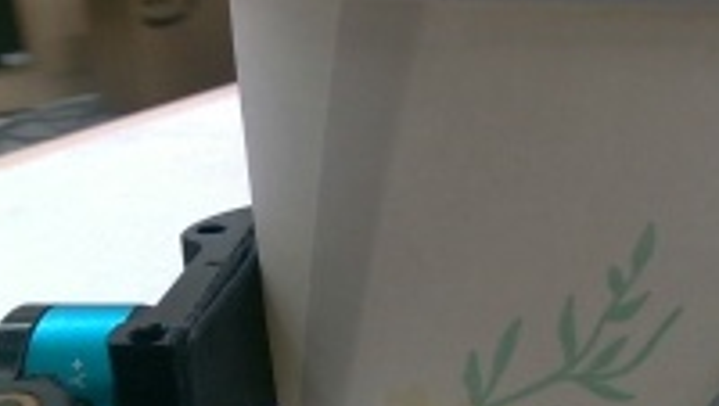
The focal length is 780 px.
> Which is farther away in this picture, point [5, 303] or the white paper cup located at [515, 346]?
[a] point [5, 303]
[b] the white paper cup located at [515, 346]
a
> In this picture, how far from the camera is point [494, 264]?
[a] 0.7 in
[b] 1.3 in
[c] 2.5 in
c
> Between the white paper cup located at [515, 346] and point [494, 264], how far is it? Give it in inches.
0.3 in.
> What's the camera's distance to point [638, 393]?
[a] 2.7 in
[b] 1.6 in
a
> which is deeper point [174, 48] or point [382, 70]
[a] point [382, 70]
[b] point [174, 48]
b
